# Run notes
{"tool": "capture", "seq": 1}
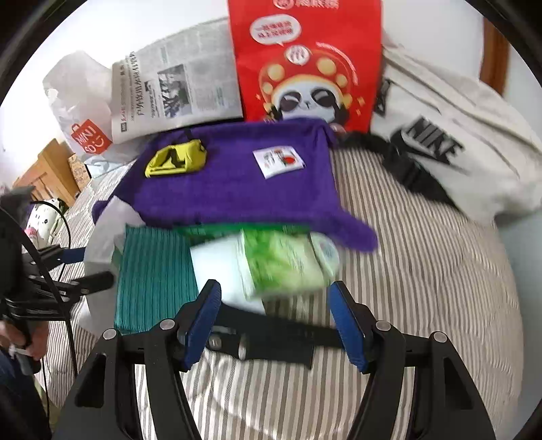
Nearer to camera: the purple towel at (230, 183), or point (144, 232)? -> Point (144, 232).
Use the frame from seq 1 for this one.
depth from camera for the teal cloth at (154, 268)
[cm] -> 16.8 centimeters.
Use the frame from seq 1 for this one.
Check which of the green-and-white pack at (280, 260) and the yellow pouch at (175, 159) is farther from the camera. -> The yellow pouch.
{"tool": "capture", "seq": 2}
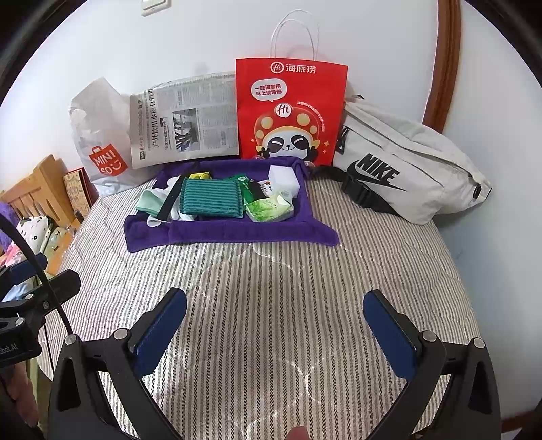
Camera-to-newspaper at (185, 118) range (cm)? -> 39.5 centimeters.
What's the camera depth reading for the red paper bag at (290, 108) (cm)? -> 39.0 centimeters.
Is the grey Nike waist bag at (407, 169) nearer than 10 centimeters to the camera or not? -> No.
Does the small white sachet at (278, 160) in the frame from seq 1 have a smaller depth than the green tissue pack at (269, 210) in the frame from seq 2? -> Yes.
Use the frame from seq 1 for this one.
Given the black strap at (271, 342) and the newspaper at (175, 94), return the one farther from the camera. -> The newspaper.
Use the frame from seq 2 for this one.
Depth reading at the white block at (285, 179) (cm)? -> 40.7 centimeters.
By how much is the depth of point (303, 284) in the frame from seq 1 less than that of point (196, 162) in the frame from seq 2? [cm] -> 27.4 centimeters.
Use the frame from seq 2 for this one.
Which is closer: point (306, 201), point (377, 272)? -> Point (377, 272).
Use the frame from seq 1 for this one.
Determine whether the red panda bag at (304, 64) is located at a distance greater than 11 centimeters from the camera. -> Yes.
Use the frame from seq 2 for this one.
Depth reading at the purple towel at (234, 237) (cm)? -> 34.2 centimeters.
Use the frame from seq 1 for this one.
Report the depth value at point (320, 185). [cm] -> 23.8 centimeters.
